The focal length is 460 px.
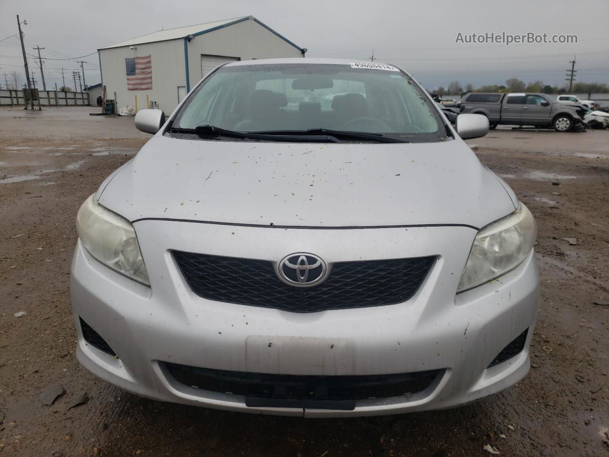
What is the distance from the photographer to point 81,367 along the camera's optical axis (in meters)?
2.37

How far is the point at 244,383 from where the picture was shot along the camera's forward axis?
154 centimetres

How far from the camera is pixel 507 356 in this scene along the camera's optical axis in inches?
67.5

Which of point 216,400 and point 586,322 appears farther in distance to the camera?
point 586,322

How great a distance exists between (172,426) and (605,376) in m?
2.14

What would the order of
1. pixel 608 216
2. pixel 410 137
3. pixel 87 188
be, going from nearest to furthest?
pixel 410 137 → pixel 608 216 → pixel 87 188

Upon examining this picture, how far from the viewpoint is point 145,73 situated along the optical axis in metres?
29.1

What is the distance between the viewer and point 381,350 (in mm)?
1453

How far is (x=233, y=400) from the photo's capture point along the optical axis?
1.55 metres

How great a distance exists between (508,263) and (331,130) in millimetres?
1181

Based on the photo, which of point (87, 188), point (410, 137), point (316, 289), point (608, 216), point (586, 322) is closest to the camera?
point (316, 289)

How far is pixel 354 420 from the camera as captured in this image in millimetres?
2008

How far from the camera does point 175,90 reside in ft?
88.9

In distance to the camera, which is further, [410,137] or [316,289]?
[410,137]

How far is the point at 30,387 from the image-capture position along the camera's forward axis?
219 centimetres

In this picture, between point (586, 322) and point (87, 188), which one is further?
point (87, 188)

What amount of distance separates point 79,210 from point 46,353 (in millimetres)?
941

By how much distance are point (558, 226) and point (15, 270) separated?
5150 mm

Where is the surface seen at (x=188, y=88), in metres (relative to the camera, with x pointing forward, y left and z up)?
(26.14, 6.53, 7.89)

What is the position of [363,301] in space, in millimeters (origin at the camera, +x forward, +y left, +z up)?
(1536, -194, -241)

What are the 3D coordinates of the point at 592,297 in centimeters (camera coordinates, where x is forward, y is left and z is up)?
(328, -203, -49)

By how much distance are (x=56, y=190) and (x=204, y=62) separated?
74.9ft

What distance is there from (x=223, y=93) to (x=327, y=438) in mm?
2114
